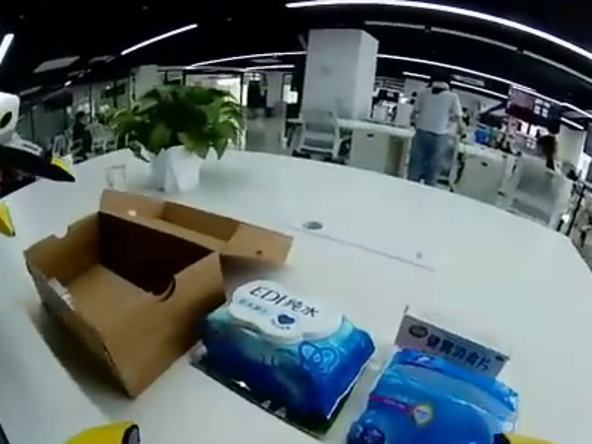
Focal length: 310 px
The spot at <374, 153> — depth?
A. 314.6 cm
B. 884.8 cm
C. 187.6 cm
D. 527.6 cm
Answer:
A. 314.6 cm
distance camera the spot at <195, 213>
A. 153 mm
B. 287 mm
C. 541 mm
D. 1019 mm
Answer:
C. 541 mm
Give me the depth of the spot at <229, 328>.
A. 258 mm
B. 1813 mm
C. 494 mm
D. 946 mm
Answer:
A. 258 mm
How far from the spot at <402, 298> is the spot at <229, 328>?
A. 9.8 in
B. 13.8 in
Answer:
A. 9.8 in
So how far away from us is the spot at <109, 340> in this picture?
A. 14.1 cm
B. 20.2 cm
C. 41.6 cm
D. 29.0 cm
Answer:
B. 20.2 cm
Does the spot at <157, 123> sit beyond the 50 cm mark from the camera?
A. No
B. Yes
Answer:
B. Yes
